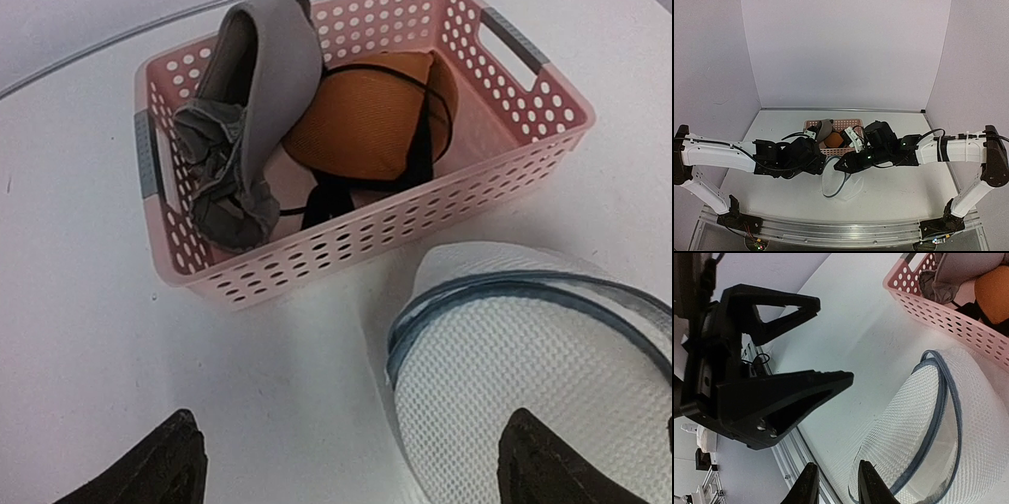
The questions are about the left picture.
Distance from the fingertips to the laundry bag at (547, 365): 11.9 centimeters.
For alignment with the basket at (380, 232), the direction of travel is right.
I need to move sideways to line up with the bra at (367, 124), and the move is 0.8 centimeters right.
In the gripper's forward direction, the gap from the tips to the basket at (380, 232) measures 16.5 centimeters.
